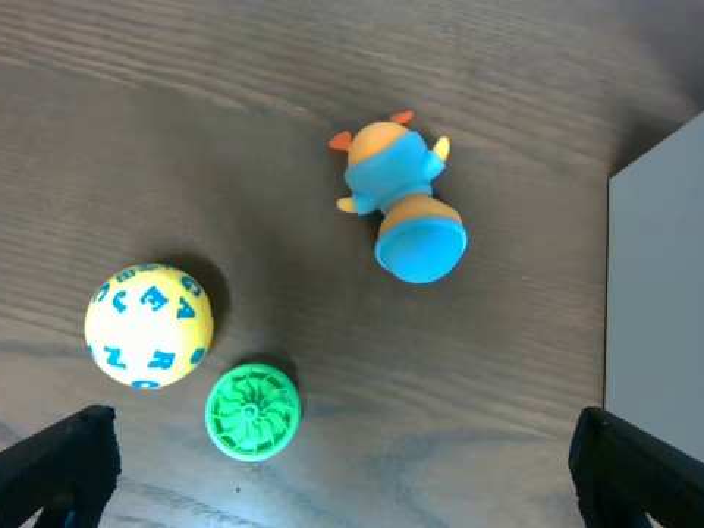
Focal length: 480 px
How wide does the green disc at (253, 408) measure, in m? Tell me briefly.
Width-wise, the green disc at (253, 408) comes in at 0.052 m.
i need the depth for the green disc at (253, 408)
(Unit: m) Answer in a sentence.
The green disc at (253, 408) is at a depth of 0.258 m.
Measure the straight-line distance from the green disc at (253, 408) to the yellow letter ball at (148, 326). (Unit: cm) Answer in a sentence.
The distance separating the green disc at (253, 408) and the yellow letter ball at (148, 326) is roughly 7.1 cm.
